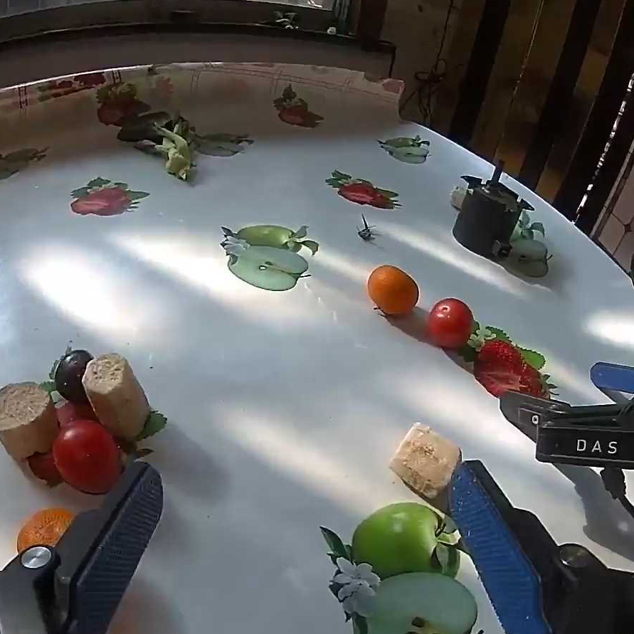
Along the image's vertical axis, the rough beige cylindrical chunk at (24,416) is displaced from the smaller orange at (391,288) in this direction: down.
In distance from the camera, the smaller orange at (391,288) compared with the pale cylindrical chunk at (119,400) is farther.
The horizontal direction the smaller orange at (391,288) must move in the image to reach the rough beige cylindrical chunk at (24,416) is left.
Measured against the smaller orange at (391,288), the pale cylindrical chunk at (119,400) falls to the left in the image.
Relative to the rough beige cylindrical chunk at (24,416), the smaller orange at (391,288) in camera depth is farther.
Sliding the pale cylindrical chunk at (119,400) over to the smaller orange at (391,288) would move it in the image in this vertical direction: up.
